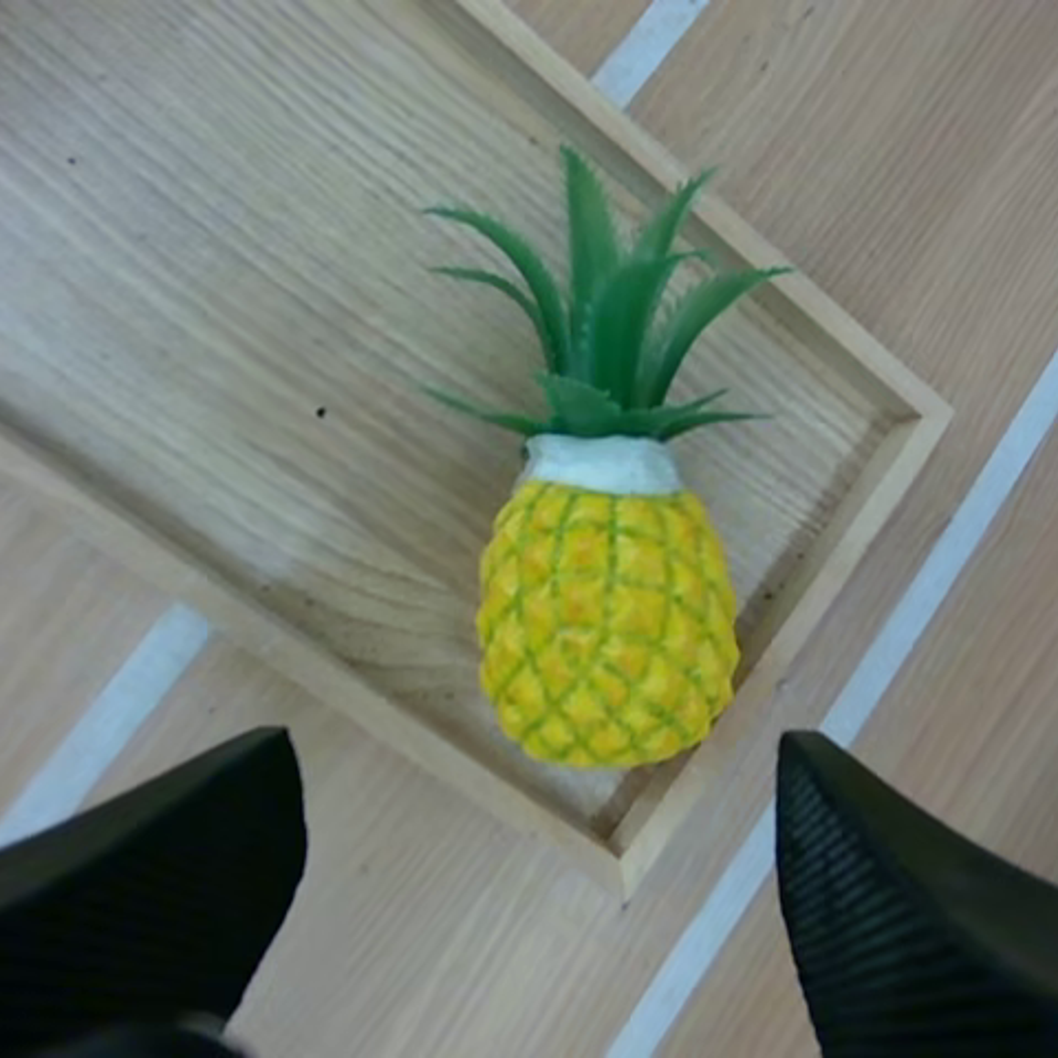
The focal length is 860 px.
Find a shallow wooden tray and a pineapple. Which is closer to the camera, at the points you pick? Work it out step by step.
Shallow wooden tray: at (192, 320), depth ≈ 20.5 cm
Pineapple: at (609, 607), depth ≈ 17.3 cm
Comparison: 17.3 < 20.5
Answer: pineapple
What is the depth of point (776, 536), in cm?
24.2
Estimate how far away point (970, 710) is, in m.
0.267
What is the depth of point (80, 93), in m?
0.199
